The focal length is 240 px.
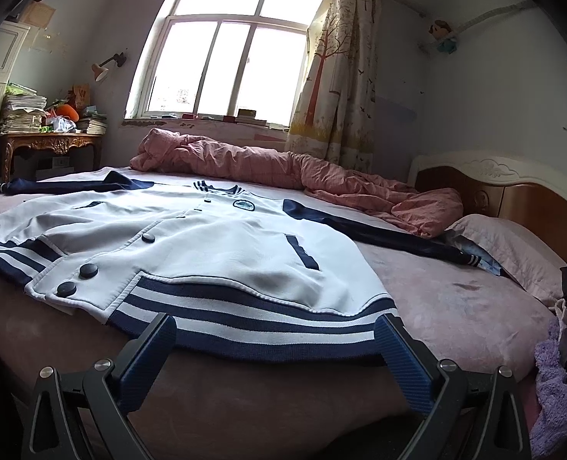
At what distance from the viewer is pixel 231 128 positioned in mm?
1434

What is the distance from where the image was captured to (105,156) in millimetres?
1330

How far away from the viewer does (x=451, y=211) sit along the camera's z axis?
2.555 ft

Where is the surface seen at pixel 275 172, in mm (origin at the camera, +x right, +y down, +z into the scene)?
(-42, -305, 1228)

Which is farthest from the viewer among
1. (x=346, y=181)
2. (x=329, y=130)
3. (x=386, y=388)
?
(x=329, y=130)

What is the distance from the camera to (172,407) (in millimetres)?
93

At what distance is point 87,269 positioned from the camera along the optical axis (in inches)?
5.68

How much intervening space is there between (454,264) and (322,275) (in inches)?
17.88

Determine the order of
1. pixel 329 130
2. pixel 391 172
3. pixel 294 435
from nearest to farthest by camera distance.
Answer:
pixel 294 435 → pixel 329 130 → pixel 391 172

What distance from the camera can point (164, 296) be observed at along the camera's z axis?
0.150 metres

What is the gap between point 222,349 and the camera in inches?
4.79

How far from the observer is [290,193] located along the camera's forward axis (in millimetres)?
1076

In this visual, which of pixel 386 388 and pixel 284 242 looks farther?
pixel 284 242

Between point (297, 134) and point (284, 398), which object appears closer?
point (284, 398)

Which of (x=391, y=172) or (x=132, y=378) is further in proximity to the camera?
(x=391, y=172)

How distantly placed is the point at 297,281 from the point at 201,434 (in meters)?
0.149

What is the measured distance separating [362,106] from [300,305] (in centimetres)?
151.0

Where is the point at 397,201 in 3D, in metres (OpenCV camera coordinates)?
(0.500, -0.133, 0.954)

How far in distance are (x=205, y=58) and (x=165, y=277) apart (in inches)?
75.21

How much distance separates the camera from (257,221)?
18.06 inches

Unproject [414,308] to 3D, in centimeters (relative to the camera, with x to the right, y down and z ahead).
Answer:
(14.6, 8.4, 22.4)

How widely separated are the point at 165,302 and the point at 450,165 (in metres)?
1.639

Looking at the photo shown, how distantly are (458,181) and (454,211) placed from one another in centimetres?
52.7
